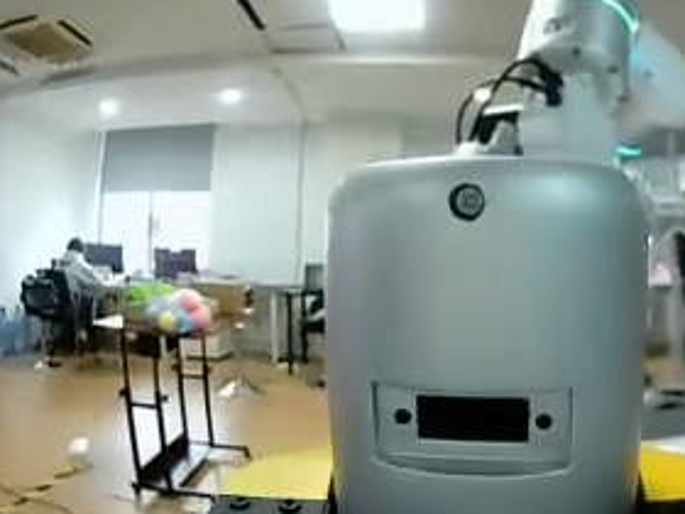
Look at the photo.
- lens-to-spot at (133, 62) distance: 4.0 metres
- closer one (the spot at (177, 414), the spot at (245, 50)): the spot at (177, 414)
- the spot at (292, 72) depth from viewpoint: 4.1 metres
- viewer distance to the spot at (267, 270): 5.0 metres
